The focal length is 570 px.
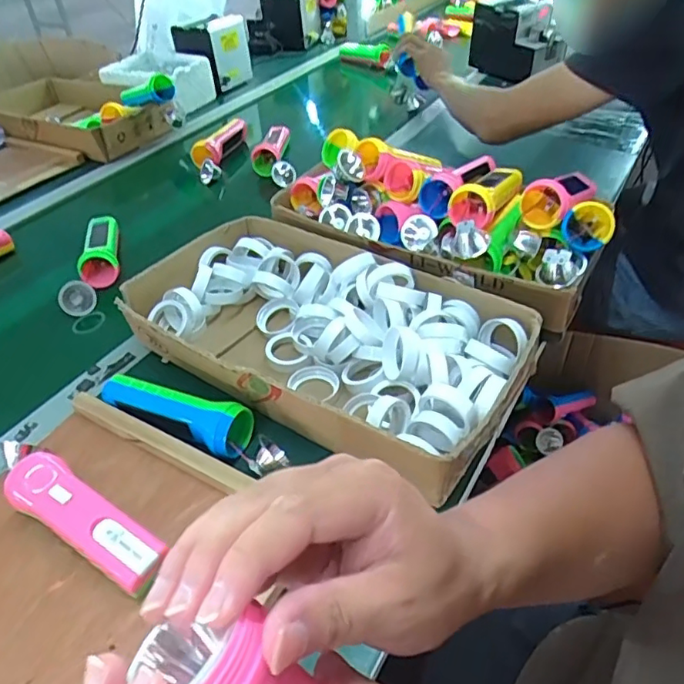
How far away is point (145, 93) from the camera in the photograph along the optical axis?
1123mm

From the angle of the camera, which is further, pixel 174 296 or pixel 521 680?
pixel 174 296

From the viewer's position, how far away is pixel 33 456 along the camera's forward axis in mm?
504

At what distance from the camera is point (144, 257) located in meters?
1.292

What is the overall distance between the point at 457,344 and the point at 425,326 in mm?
36

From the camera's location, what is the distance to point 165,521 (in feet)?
1.626

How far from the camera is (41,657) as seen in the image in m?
0.416

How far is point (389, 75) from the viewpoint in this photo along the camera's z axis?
55.06 inches

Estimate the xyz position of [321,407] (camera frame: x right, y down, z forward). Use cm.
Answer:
(-1.8, 5.6, 49.0)

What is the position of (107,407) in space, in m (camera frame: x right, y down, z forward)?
(-0.235, 0.065, 0.569)

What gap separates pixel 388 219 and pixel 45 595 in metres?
0.525

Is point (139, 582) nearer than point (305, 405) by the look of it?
Yes

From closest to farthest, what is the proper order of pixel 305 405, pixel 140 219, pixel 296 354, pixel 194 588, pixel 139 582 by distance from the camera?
pixel 194 588 → pixel 139 582 → pixel 305 405 → pixel 296 354 → pixel 140 219

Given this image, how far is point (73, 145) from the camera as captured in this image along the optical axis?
107.8 cm

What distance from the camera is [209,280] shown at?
0.689 meters

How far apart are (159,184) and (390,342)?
0.835m

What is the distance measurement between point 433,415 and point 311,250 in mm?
304

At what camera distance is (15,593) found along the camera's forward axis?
454 millimetres

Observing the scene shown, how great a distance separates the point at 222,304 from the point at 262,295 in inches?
1.97

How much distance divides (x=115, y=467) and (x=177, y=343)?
0.436 ft

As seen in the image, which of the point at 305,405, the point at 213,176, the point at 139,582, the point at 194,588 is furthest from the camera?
the point at 213,176

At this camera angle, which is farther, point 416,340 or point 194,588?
point 416,340

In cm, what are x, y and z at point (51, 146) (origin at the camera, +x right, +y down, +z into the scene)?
(-56.4, -37.9, 110.4)
